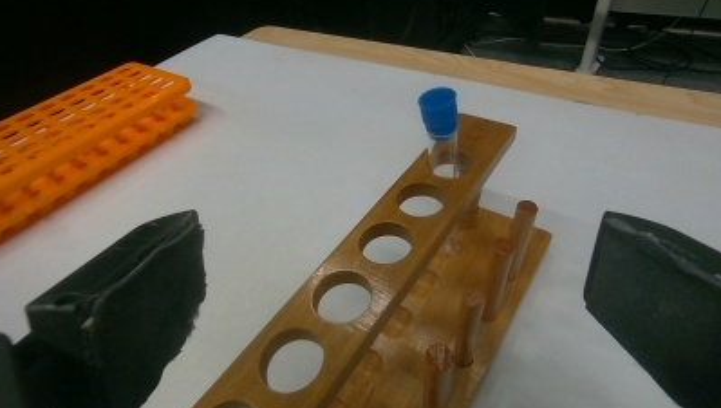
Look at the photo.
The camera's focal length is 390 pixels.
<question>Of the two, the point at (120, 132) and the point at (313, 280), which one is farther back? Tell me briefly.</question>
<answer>My answer is the point at (120, 132).</answer>
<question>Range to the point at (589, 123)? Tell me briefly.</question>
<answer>Roughly 34.6 cm.</answer>
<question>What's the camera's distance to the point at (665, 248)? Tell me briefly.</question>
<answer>Close to 6.9 cm.</answer>
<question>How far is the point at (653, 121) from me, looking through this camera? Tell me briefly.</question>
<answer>It's 33.7 cm away.</answer>
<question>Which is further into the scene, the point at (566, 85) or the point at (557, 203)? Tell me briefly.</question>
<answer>The point at (566, 85) is further.</answer>
